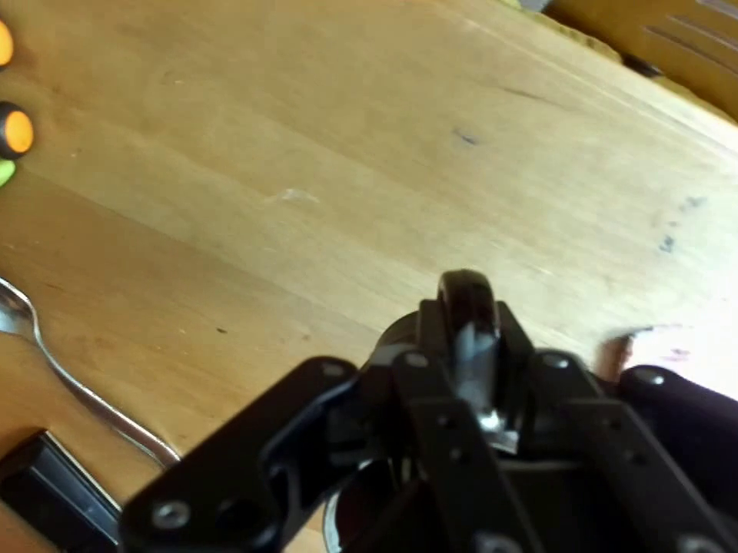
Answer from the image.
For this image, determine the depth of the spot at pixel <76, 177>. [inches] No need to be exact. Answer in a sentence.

The distance between the lens and the spot at pixel <76, 177> is 13 inches.

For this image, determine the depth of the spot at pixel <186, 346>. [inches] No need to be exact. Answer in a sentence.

The distance between the lens and the spot at pixel <186, 346> is 14 inches.

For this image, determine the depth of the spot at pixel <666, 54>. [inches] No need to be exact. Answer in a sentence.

The distance between the lens and the spot at pixel <666, 54> is 21 inches.

